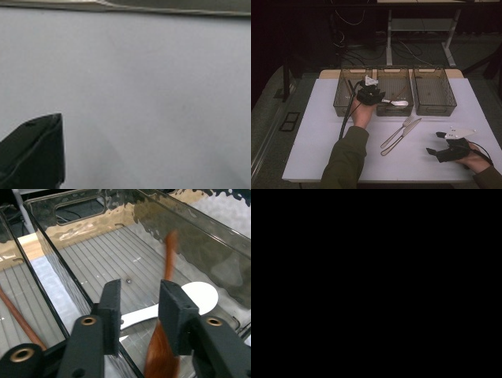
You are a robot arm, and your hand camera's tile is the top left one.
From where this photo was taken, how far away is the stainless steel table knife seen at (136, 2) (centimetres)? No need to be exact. roughly 18 cm
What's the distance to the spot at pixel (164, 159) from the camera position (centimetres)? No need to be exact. roughly 12 cm
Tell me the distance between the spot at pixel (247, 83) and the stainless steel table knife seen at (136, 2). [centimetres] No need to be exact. roughly 8 cm
